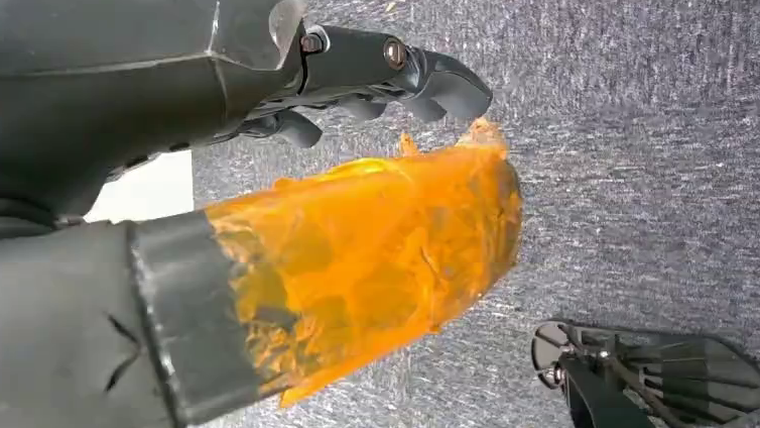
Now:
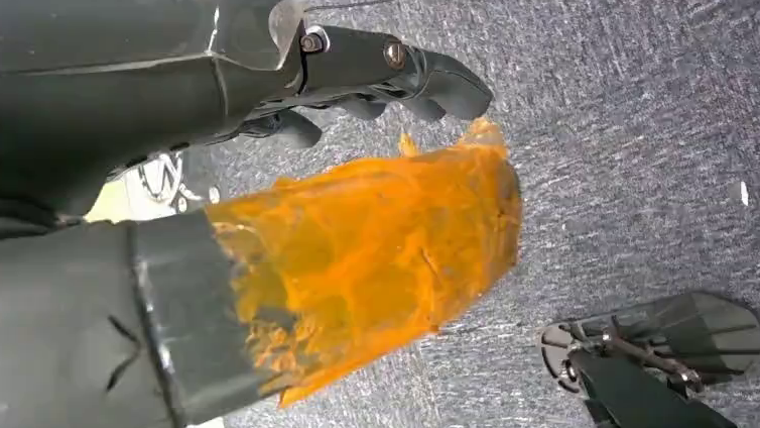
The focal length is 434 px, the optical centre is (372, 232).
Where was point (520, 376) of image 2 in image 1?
[501, 355]
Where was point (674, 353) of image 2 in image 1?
[664, 387]
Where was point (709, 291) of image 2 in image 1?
[723, 340]
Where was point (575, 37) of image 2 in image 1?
[691, 27]
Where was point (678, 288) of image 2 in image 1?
[692, 327]
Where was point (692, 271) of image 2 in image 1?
[715, 315]
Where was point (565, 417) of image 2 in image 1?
[533, 404]
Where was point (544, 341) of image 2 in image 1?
[538, 334]
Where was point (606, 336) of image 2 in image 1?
[604, 353]
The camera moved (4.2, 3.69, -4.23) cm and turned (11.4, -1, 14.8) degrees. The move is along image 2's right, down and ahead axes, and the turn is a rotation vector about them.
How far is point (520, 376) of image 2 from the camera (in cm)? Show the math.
Same point in image 1: (501, 355)
Lens distortion: small
Without the rotation = (501, 355) rotated by (-11.4, 1, -14.8) degrees = (560, 413)
Disparity in x = 560 - 520 = 40 px
Pixels from centre = 560 - 372 = 188 px
Depth = (focal length · move right - pixels from centre · move ahead) / disparity = (434 · 4.2 - 188 · (-4.23)) / 40 = (1822.8 - (-795.24)) / 40 = 2618.04 / 40 = 65.5 cm
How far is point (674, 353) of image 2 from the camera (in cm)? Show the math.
Same point in image 1: (664, 387)
Lens distortion: small
Without the rotation = (664, 387) rotated by (-11.4, 1, -14.8) degrees = (743, 403)
Disparity in x = 743 - 674 = 69 px
Pixels from centre = 743 - 372 = 371 px
Depth = (focal length · move right - pixels from centre · move ahead) / disparity = (434 · 4.2 - 371 · (-4.23)) / 69 = (1822.8 - (-1569.33)) / 69 = 3392.13 / 69 = 49.2 cm
